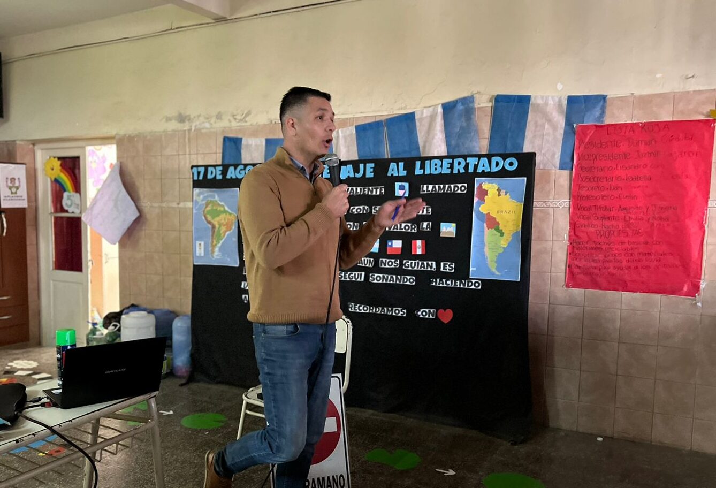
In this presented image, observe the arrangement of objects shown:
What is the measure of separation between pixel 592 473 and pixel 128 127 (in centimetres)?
442

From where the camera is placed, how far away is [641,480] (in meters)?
2.71

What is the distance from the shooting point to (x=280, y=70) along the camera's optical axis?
13.3ft

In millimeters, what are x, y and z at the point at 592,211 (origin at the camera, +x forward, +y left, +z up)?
(3146, -1377, 190)

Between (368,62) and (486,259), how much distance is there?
1592mm

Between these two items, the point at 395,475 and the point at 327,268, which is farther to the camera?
the point at 395,475

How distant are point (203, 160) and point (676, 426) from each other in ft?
12.4

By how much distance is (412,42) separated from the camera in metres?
3.56

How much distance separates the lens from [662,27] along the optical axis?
9.64 ft

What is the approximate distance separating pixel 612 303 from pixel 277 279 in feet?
7.25

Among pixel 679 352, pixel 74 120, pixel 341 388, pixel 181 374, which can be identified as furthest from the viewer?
pixel 74 120

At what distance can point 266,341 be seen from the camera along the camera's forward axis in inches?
73.6

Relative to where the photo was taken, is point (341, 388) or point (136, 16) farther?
point (136, 16)

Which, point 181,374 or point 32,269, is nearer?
point 181,374

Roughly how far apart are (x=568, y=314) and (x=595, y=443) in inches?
29.6

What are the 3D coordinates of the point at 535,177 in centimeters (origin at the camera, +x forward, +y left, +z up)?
(327, -109, 40)

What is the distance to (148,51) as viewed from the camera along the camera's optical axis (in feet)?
15.1

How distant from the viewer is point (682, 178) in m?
2.93

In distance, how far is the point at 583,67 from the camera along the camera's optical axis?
312 centimetres

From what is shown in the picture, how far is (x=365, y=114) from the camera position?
375 cm

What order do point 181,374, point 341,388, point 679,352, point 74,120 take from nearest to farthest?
point 341,388 < point 679,352 < point 181,374 < point 74,120

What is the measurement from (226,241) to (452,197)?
6.01 ft

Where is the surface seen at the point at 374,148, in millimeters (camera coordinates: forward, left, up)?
(3713, -113, 663)
